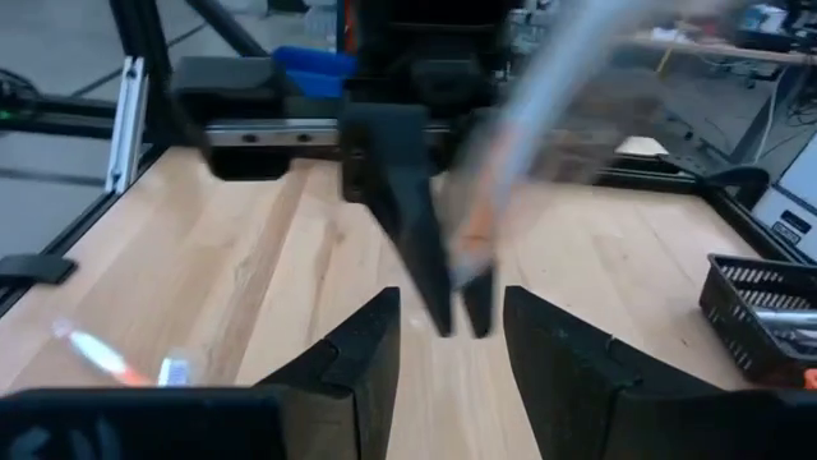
### gap between jaw tips and the black bin at pixel column 749, row 283?
approx. 0.413 m

